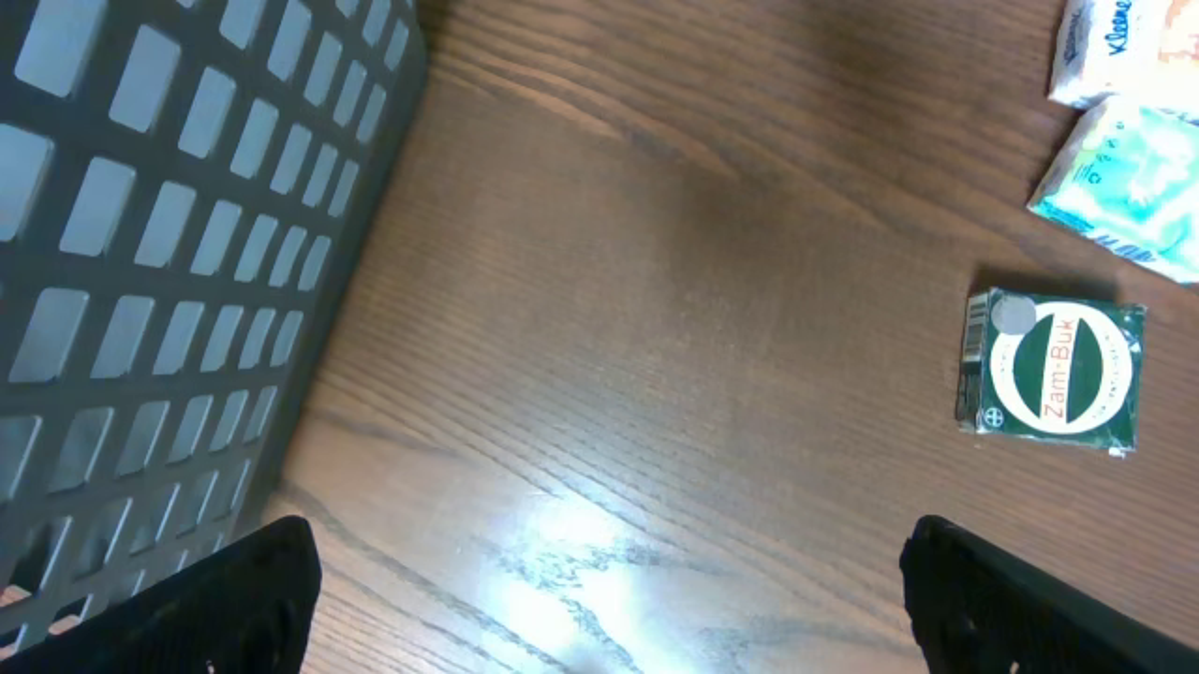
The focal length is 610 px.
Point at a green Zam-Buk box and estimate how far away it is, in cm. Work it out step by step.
Pixel: (1051, 347)
Endpoints: (1043, 441), (1060, 298)
Size in pixels = √((1060 − 1043)² + (441 − 298)²) = 144 px
Real size ≈ 6.1 cm
Distance = focal length × real size ÷ size in pixels = 610 × 6.1 ÷ 144 = 25.8 cm
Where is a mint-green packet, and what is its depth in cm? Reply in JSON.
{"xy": [1117, 190], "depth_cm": 25.2}
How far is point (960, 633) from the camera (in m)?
0.082
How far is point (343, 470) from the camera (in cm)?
32.1
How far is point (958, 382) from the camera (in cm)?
28.2
